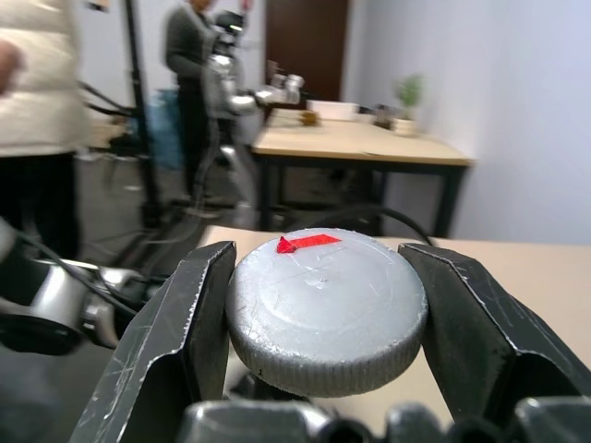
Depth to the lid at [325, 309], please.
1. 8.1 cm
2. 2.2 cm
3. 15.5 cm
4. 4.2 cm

1.

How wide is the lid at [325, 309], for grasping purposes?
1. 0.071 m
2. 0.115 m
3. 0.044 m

3.

